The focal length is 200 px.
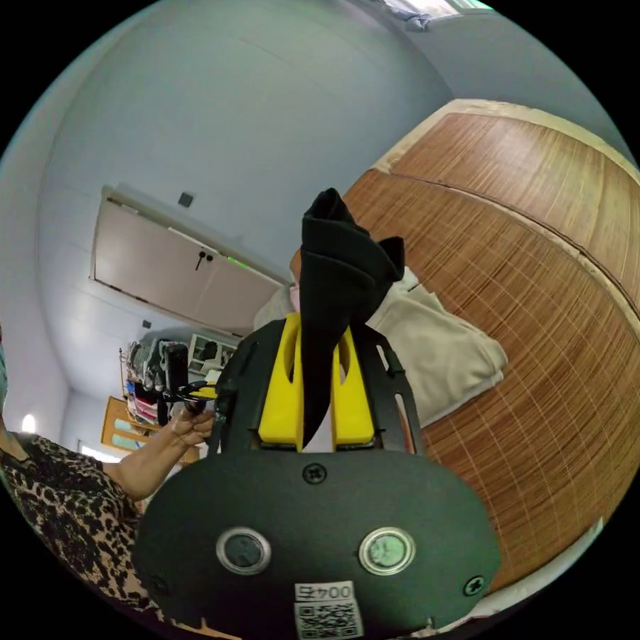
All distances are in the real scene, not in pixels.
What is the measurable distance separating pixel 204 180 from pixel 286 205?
0.722 m

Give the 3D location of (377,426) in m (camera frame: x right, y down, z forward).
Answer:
(0.020, 0.037, 0.062)

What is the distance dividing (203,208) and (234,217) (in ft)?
0.942

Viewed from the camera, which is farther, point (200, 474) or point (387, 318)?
point (387, 318)

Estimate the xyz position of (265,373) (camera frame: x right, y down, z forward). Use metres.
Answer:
(-0.023, 0.022, 0.079)

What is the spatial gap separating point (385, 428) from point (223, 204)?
1.837 metres

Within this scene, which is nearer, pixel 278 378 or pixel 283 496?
pixel 283 496

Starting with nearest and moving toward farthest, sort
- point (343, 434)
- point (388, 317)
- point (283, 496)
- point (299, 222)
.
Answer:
point (283, 496) → point (343, 434) → point (388, 317) → point (299, 222)

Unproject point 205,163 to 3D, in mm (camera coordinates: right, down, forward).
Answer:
(-887, -1226, 1098)

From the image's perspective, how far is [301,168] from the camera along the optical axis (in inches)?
51.66

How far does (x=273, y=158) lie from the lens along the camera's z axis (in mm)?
1218

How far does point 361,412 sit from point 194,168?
1.890 meters

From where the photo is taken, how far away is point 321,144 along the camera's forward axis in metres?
1.200

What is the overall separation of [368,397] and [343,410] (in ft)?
0.038

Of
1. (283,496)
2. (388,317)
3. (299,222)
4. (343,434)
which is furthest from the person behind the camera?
(299,222)

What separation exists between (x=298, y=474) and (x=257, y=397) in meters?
0.034

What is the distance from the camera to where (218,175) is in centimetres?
119.8

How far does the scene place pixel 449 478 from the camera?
0.131ft

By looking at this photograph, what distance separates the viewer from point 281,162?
1248 mm

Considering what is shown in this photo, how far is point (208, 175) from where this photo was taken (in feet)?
3.839

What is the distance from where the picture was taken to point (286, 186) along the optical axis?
1395 millimetres

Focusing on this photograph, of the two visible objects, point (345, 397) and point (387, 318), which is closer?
point (345, 397)

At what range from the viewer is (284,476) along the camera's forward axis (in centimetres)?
4.3
